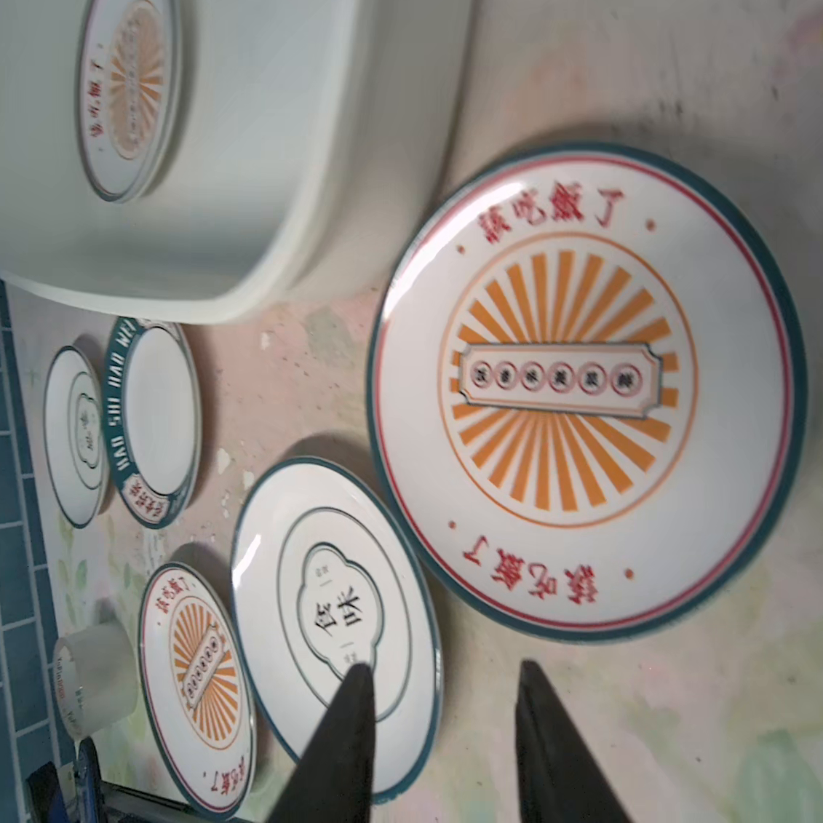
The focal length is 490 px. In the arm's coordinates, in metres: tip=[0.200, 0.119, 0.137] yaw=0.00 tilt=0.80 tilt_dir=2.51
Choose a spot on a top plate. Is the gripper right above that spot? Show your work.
Top plate: at (586, 433)
Where the gripper would land: (635, 538)
Offset right in the picture ≈ -0.019 m
Offset up in the picture ≈ 0.037 m
Picture right, in the arm's axes = (cos(yaw), sin(yaw)) = (cos(0.00), sin(0.00)) = (1.000, 0.000)
Picture up, in the arm's axes = (-sin(yaw), cos(yaw)) = (0.000, 1.000)
Move = offset right · picture right + offset up · picture up = -0.019 · (1.000, 0.000) + 0.037 · (0.000, 1.000) = (-0.019, 0.037) m
Goal = tip + move = (0.200, 0.119) + (-0.019, 0.037) = (0.181, 0.156) m
Distance to move = √((-0.019)² + 0.037²) = 0.042 m
Lined up (within 0.02 m)? 0.042 ≥ 0.02, so no
